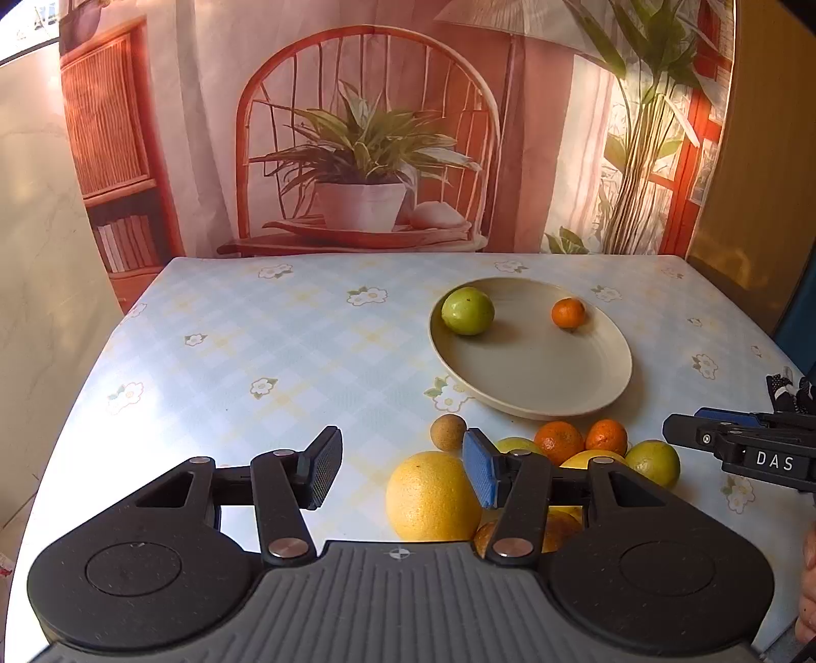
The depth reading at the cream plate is 33.0 centimetres.
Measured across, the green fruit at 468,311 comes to 4.6 centimetres.
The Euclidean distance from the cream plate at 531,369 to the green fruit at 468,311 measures 7.8 centimetres.
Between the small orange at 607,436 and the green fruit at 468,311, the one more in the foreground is the small orange.
